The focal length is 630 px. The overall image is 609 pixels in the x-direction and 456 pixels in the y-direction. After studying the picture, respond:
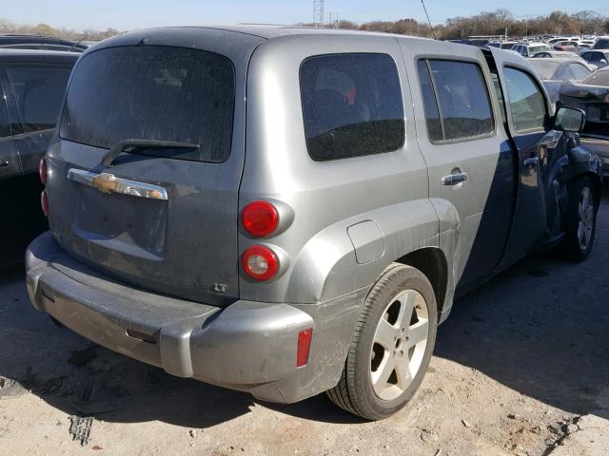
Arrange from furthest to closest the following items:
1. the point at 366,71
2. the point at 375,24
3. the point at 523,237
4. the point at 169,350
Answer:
the point at 375,24
the point at 523,237
the point at 366,71
the point at 169,350

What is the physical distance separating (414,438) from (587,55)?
2456 centimetres

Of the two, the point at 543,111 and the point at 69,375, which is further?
the point at 543,111

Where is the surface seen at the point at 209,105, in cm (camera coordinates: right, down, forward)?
(-40, -51, 262)

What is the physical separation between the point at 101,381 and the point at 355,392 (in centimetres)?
150

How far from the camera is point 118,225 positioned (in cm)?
283

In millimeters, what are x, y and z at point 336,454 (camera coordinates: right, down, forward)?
(147, 1046, 2887)

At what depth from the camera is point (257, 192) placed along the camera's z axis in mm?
2459

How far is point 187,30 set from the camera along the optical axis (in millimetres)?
2885

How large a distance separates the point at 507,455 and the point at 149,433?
5.58 feet

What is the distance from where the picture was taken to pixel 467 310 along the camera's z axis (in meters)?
4.52

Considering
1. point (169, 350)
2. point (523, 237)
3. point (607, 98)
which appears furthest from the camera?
point (607, 98)

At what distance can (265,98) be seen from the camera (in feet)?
8.27

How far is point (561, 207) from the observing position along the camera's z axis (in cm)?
492

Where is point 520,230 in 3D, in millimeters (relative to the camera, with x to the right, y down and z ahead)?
(1479, 16, 4277)

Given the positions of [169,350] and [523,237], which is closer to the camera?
[169,350]

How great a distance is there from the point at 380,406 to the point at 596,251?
11.8ft

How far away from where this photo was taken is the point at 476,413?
323 cm

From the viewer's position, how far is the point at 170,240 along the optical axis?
265 centimetres

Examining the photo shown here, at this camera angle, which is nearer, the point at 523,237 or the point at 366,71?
the point at 366,71

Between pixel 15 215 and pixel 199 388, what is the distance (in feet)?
7.21

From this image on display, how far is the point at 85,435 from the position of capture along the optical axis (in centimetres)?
304

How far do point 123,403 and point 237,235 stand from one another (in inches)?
54.7
